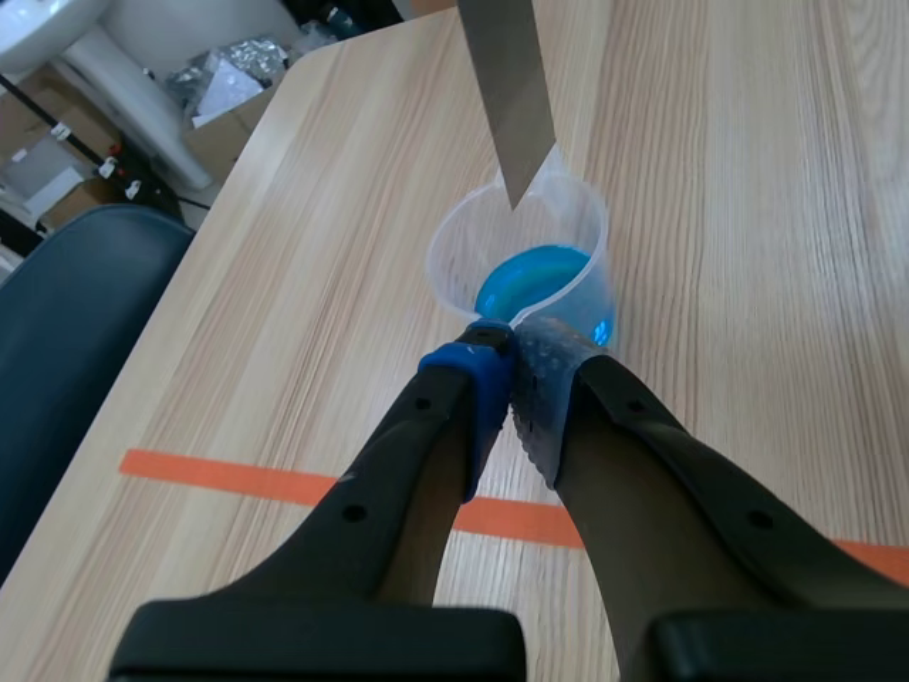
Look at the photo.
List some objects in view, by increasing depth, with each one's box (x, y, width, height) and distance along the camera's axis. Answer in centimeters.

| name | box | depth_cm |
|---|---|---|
| orange tape strip | [119, 449, 790, 138] | 28.6 |
| dark blue chair | [0, 206, 193, 378] | 52.4 |
| cardboard box | [0, 67, 119, 98] | 191.4 |
| cardboard box | [41, 178, 81, 52] | 194.5 |
| cardboard box | [183, 82, 97, 101] | 206.8 |
| clear plastic bag | [165, 36, 125, 90] | 211.0 |

